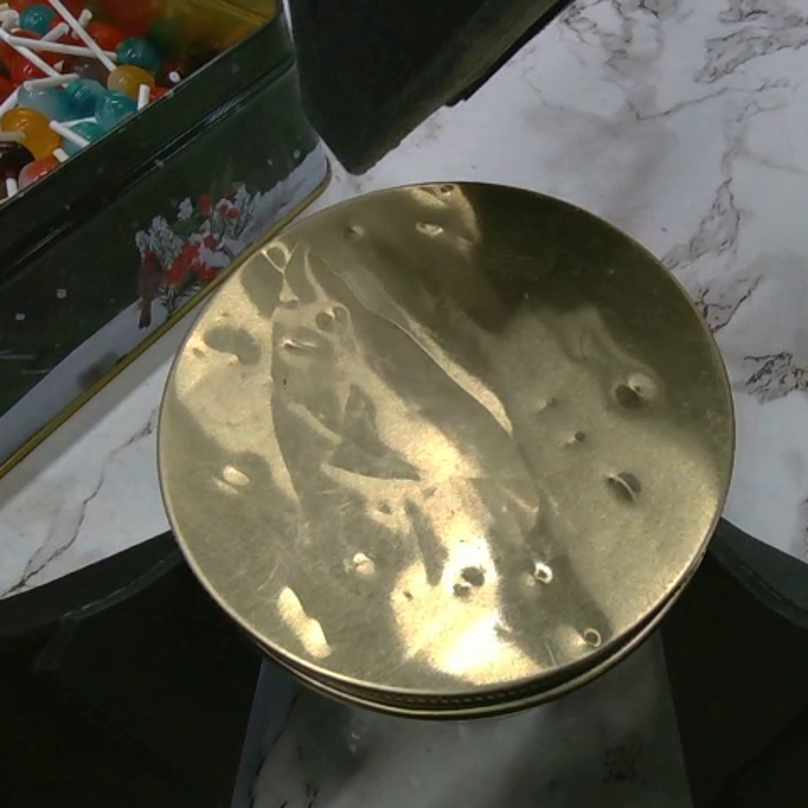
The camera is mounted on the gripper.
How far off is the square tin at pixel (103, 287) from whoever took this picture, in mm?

Its depth is about 159 millimeters.

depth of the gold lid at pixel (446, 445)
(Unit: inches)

Somewhere near 3.6 inches.

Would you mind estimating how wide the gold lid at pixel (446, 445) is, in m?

Just about 0.078 meters.

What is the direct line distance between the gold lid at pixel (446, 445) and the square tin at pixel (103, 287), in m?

I get 0.117 meters.

